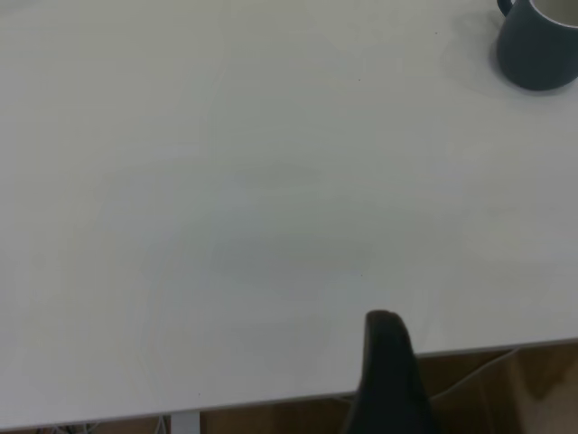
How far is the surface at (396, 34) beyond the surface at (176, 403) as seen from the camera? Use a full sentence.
The additional distance from the camera to the surface at (396, 34), beyond the surface at (176, 403), is 16.8 cm.
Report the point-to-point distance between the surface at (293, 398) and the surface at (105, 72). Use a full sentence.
The real-world distance between the surface at (293, 398) and the surface at (105, 72) is approximately 38.3 cm.
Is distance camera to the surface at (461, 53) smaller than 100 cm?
yep
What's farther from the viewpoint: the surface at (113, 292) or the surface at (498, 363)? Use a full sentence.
Comparing the surface at (113, 292) with the surface at (498, 363), the object at greater depth is the surface at (498, 363).
